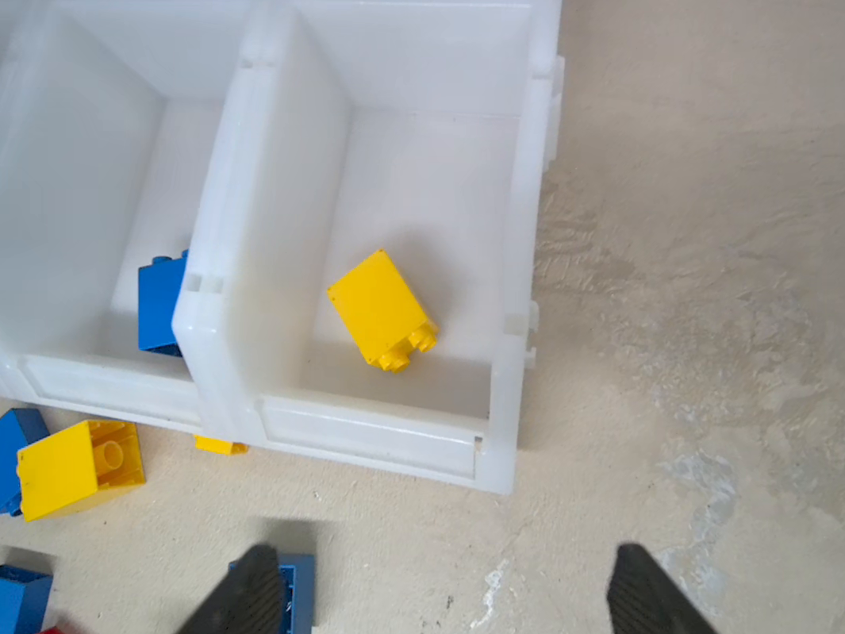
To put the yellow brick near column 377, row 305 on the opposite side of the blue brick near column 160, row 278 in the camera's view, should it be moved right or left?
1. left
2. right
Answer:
1. left
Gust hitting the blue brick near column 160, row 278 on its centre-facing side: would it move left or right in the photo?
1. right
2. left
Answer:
2. left
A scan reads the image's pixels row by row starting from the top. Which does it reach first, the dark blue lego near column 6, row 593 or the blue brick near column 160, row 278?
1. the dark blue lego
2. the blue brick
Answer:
2. the blue brick
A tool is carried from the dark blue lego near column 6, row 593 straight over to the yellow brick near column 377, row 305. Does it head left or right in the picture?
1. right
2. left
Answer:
1. right
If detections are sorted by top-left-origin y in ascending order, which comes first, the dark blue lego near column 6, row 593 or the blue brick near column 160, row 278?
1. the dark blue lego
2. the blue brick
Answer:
2. the blue brick
